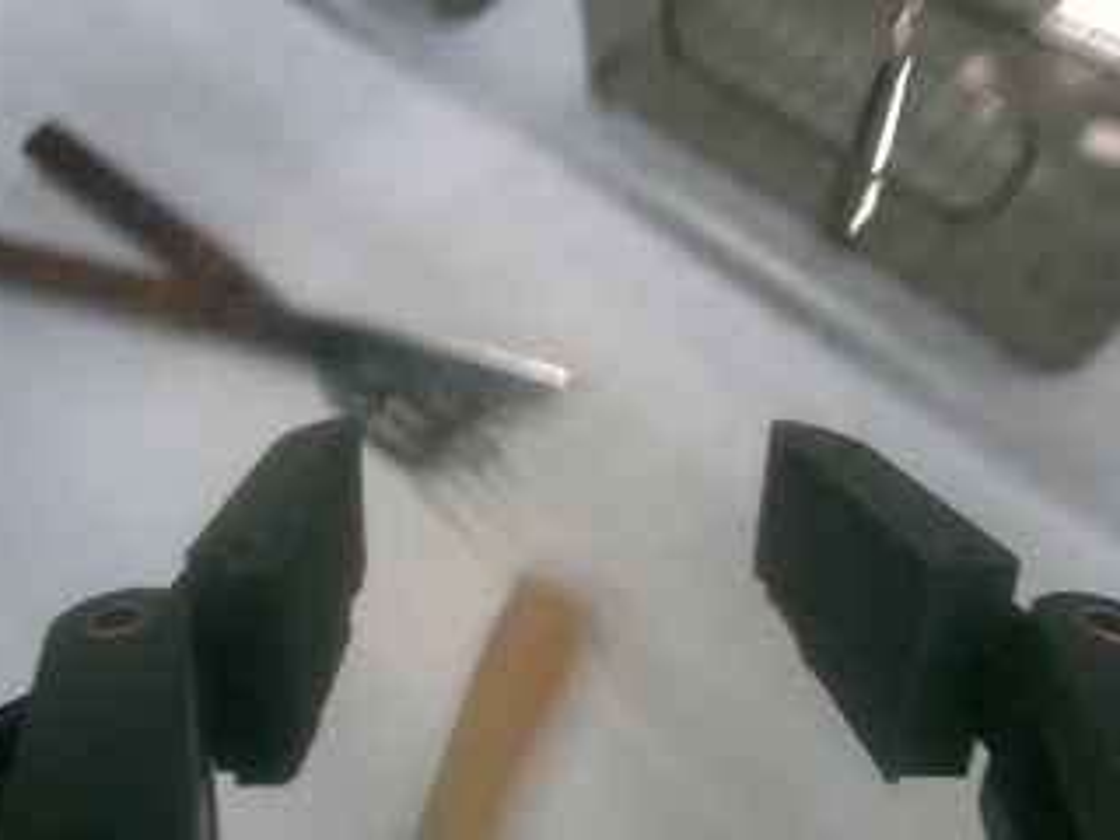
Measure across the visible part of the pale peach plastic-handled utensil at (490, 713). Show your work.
Physical size ≈ 1.7 cm
Endpoints: (465, 701), (534, 734)
Size in the image = √((534 − 465)² + (734 − 701)²) = 76 px
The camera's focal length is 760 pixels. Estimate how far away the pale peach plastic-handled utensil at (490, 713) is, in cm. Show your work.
Depth = focal length × physical size ÷ size in the image = 760 × 1.7 ÷ 76 = 17.0 cm
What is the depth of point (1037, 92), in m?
0.125
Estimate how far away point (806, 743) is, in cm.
15.5
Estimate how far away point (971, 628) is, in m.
0.068
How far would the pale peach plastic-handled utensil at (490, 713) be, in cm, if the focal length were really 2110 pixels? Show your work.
Depth = focal length × physical size ÷ size in the image = 2110 × 1.7 ÷ 76 = 47.2 cm
